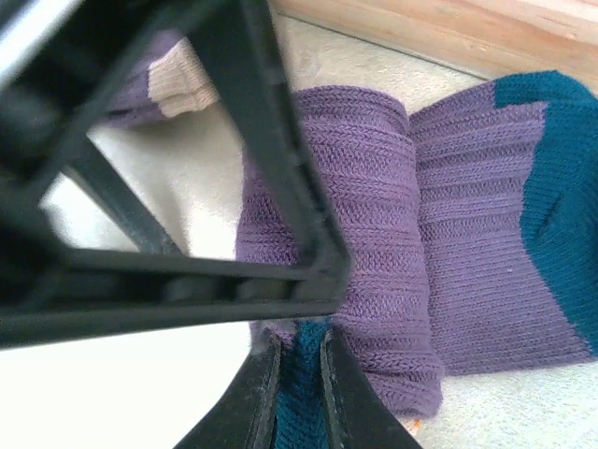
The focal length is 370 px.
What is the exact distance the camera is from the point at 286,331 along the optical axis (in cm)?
8.2

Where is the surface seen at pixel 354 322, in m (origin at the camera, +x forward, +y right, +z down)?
(0.086, 0.013, 0.023)

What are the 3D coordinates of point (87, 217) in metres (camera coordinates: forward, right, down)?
(0.150, -0.086, -0.002)

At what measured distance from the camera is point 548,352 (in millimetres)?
108

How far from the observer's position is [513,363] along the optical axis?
11.0cm

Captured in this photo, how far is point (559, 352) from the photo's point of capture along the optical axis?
10.8 cm

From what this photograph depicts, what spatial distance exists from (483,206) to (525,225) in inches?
0.56

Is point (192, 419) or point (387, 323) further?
point (192, 419)

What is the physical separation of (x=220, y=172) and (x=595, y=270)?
129 mm

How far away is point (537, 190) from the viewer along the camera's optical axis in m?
0.117

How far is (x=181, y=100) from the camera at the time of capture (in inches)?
5.07

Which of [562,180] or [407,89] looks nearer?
[562,180]

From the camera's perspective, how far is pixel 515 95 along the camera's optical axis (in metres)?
0.122

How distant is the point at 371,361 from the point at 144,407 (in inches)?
3.42

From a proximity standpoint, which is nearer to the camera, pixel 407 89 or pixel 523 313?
pixel 523 313

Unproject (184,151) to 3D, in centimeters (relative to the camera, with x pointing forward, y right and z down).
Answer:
(15.1, -4.6, -2.9)

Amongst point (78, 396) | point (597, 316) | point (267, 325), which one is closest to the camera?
point (267, 325)

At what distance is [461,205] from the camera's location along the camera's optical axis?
12.0 cm

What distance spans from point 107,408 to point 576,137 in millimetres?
179

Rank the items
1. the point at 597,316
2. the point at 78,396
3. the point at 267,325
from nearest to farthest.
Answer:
the point at 267,325
the point at 597,316
the point at 78,396

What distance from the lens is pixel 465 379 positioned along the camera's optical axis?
113 mm

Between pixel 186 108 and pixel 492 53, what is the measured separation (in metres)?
0.110

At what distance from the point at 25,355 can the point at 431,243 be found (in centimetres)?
15.4
